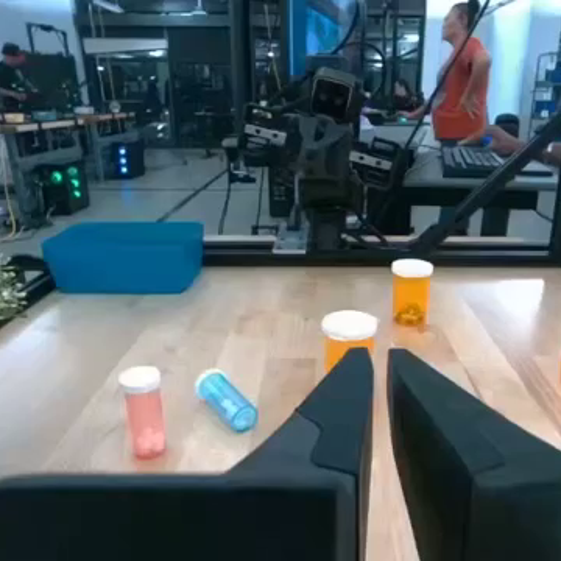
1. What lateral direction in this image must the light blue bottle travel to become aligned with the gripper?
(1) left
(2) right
2
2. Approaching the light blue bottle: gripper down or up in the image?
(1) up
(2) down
2
